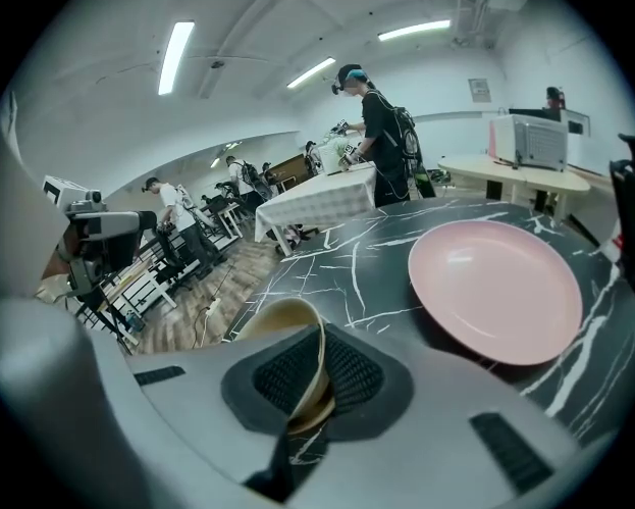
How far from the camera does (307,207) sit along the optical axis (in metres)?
0.910

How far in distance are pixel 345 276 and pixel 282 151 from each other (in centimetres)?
595.5

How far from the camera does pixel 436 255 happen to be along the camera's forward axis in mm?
208

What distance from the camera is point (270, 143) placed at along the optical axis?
444.3cm

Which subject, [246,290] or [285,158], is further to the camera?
[285,158]

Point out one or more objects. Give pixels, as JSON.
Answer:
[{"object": "pink bowl", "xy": [494, 289]}]

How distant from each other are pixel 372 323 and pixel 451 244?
19.1cm

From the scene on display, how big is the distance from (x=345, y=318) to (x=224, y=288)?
206.0 centimetres

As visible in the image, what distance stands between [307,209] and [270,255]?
4.575 feet

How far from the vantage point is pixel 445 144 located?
97.06 inches

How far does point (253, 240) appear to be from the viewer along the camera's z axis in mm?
3033

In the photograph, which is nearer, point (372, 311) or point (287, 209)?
point (372, 311)

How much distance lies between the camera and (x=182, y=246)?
259.2 cm

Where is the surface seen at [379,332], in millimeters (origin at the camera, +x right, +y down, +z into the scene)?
(73, 92, 165)

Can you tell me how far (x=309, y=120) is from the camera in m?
3.893

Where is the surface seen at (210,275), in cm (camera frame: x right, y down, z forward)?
(-179.2, 36.3, 229.4)

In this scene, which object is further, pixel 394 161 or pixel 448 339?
pixel 394 161

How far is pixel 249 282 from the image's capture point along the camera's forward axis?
1.746 metres
